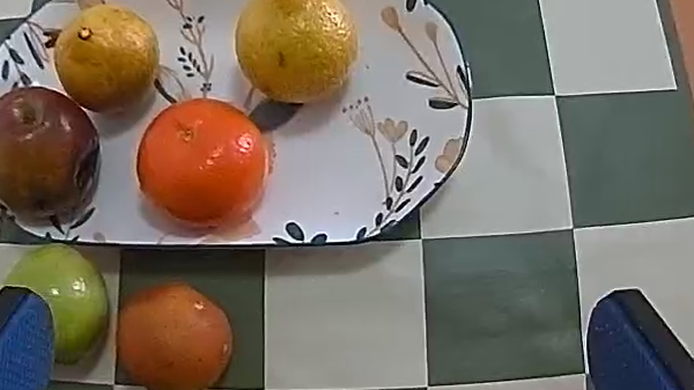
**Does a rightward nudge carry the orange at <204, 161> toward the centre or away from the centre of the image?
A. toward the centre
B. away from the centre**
A

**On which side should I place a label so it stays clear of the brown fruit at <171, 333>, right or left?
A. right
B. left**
A

